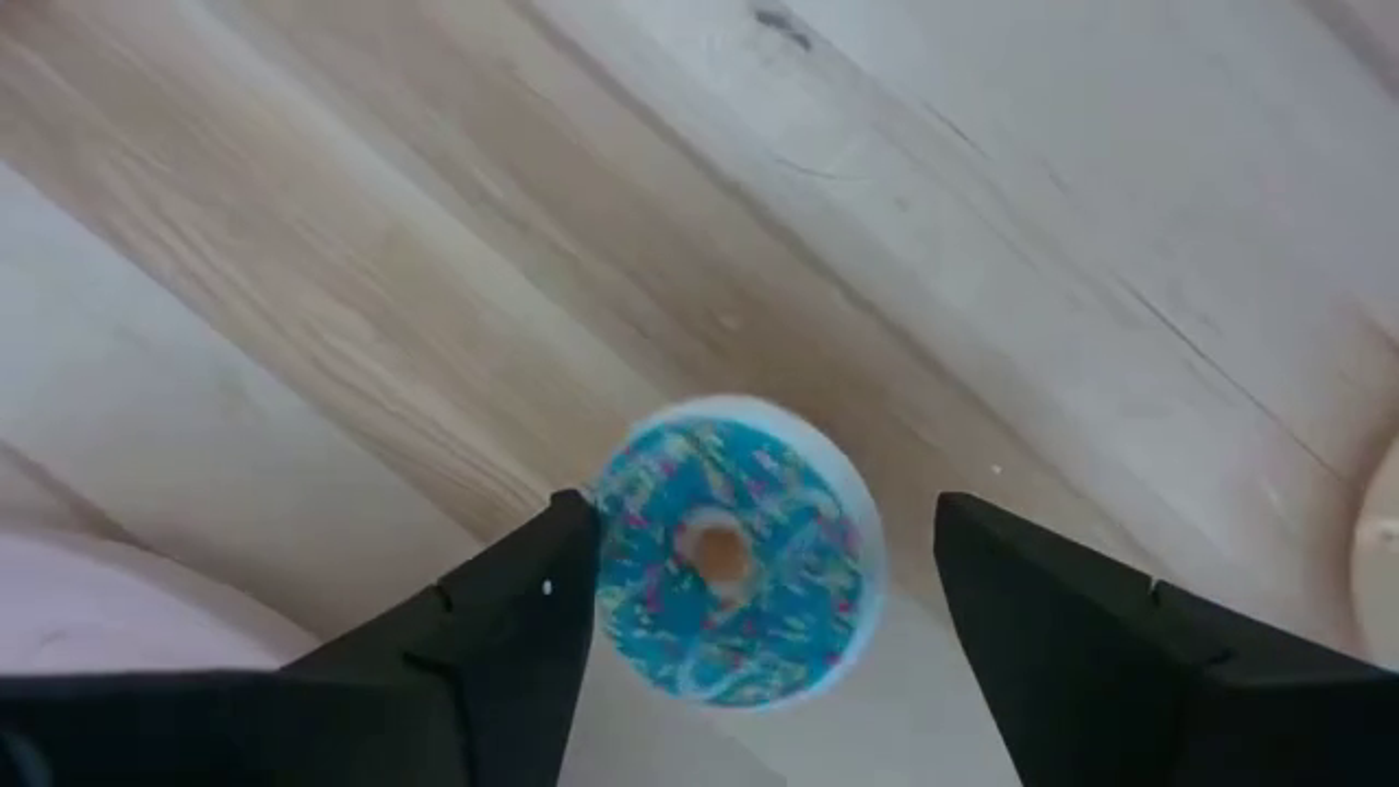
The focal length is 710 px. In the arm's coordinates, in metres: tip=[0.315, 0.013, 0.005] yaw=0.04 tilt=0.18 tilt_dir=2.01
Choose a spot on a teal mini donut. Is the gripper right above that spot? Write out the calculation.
Teal mini donut: at (731, 551)
Spot straight below the gripper: (771, 518)
Offset right in the picture ≈ -0.005 m
Offset up in the picture ≈ -0.002 m
Picture right, in the arm's axes = (cos(yaw), sin(yaw)) = (cos(0.04), sin(0.04)) = (0.999, 0.040)
Picture up, in the arm's axes = (-sin(yaw), cos(yaw)) = (-0.040, 0.999)
Move = offset right × picture right + offset up × picture up = -0.005 × (0.999, 0.040) + (-0.002) × (-0.040, 0.999) = (-0.005, -0.002) m
Target = tip + move = (0.315, 0.013) + (-0.005, -0.002) = (0.310, 0.011) m
Length of the move = √((-0.005)² + (-0.002)²) = 0.005 m
Lined up (within 0.02 m)? 0.005 < 0.02, so yes
